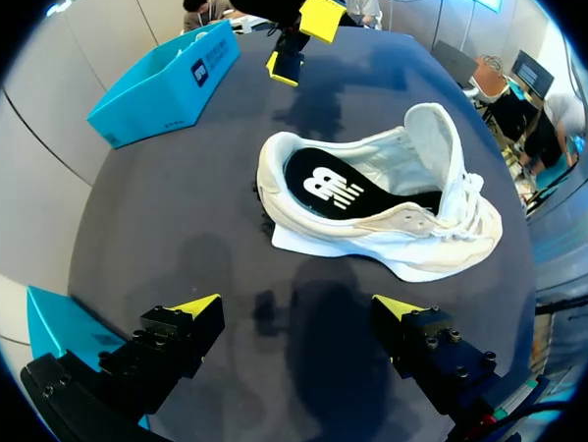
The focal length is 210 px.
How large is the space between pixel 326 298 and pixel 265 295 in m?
0.066

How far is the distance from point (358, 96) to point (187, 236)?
377mm

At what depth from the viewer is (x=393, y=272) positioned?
209 mm

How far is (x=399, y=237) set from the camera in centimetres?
14.1

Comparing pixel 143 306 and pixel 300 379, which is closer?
pixel 300 379

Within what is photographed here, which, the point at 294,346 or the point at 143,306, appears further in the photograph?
the point at 143,306

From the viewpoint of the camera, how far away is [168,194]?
0.289 m

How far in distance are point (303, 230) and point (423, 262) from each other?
0.121m

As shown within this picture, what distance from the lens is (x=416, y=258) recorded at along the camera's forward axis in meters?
0.168

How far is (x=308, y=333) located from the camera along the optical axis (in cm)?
19.6

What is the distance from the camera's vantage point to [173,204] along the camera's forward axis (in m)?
0.280

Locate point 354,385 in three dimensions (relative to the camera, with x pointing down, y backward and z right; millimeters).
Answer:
(179, -166, 65)

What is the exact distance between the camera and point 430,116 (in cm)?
10.0

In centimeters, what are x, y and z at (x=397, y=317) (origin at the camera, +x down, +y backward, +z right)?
(4.6, -8.2, 4.9)

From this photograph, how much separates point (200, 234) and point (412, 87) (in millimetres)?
505

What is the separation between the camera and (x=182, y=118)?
0.327 m

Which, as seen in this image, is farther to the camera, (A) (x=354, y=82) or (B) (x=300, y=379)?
(A) (x=354, y=82)
